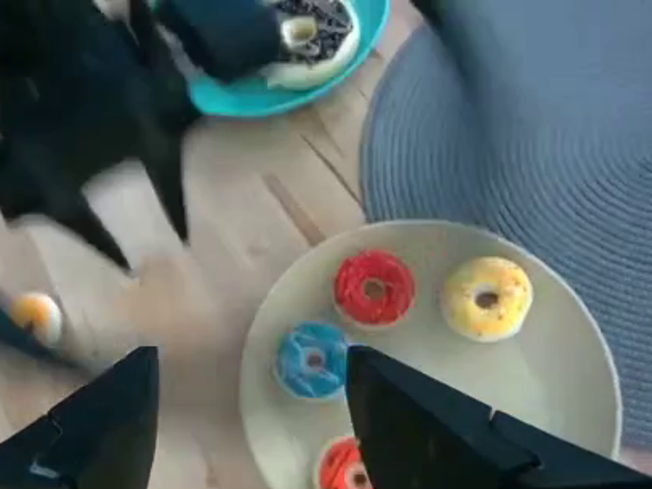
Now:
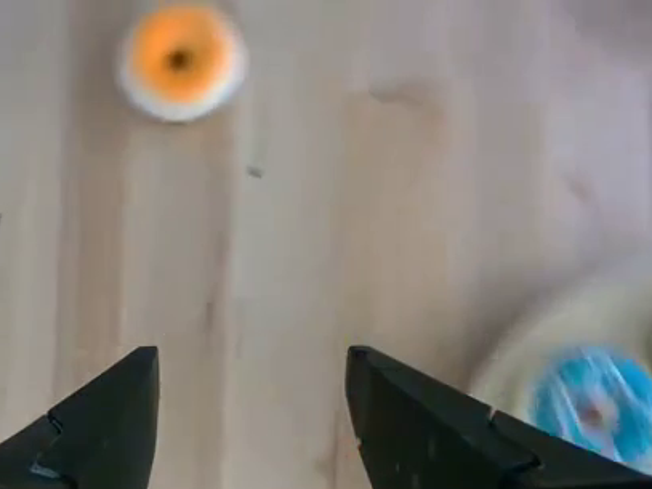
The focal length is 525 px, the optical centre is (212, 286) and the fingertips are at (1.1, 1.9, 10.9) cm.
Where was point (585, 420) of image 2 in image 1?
[311, 363]
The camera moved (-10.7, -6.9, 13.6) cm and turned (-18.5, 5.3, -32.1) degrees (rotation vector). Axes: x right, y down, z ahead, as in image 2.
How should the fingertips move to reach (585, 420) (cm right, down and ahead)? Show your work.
Same point in image 1: (311, 363)
Lens distortion: small
Corrected for the turn = (311, 363) rotated by (18.5, -5.3, 32.1) degrees = (254, 228)
Shift in x = 254 - 585 = -331 px
Pixels from centre = 254 - 212 = 42 px
Depth = (focal length * move right - pixels from centre * move ahead) / shift = (525 * (-10.7) - 42 * 13.6) / (-331) = (-5617.5 - 571.2) / (-331) = -6188.7 / (-331) = 18.7 cm
Right of the camera ~ 13.5 cm
Down from the camera ~ 4.9 cm
From the fingertips = (right, down, depth) - fingertips = (13.5, 4.9, 18.7) - (1.1, 1.9, 10.9) = (12.4, 3.0, 7.8) cm
Between the fingers? no
